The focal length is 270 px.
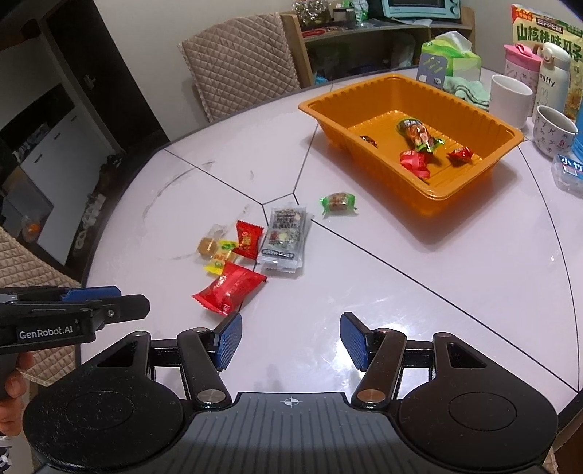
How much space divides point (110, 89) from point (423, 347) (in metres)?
3.23

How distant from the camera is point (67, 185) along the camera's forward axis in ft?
5.79

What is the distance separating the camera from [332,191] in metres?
0.35

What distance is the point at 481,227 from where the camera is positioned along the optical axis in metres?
0.26

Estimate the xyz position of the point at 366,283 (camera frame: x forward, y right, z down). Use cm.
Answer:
(26.4, 7.6, 3.1)

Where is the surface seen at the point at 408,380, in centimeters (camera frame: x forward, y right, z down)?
(19.0, 9.6, 10.4)

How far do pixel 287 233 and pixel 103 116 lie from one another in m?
3.21

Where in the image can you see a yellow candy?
[219, 259]

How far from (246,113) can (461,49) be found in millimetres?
535

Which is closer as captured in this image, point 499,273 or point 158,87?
point 499,273

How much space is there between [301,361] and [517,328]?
0.713 ft

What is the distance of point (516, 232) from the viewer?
241mm

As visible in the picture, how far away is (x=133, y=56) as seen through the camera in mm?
910

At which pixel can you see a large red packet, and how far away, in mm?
(228, 288), 264 mm

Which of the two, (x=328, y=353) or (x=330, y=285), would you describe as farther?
(x=330, y=285)

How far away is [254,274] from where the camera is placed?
0.28 meters

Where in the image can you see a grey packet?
[284,239]

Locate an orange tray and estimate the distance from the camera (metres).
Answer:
(310, 106), 0.376 metres

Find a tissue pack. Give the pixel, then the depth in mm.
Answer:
(452, 55), 400 mm

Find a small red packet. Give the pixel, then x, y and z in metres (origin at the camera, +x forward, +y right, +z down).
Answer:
(248, 239), at (0.307, -0.047, -0.015)

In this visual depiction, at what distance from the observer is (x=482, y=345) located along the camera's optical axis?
194 millimetres

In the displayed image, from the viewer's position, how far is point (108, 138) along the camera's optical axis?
7.865 ft

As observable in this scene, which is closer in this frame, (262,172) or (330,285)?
(330,285)
